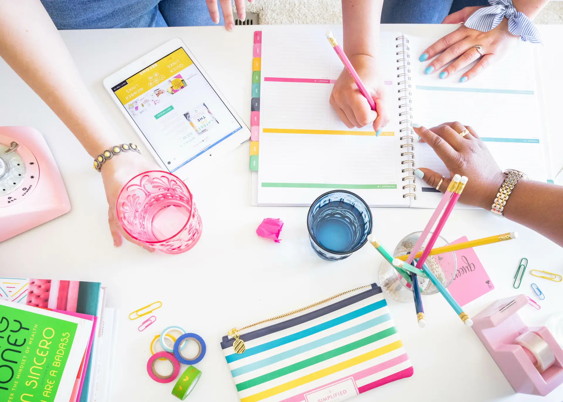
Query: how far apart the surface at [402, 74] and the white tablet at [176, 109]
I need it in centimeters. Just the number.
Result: 38.6
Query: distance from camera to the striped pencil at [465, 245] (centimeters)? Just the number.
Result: 47.0
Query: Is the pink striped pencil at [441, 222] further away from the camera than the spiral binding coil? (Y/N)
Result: N.
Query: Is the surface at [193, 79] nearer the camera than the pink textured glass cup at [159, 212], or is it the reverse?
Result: pink textured glass cup at [159, 212]
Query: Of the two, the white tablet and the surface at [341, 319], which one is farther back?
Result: white tablet
